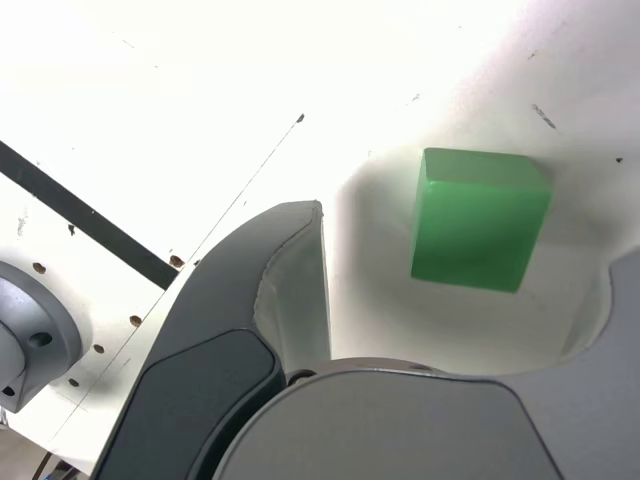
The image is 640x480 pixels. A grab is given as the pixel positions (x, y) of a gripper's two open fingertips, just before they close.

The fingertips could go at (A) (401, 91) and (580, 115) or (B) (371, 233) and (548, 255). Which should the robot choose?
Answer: B

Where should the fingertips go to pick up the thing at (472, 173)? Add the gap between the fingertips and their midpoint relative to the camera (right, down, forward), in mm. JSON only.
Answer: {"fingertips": [[388, 197], [548, 214]], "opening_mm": 61, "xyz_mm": [59, -14, 154]}

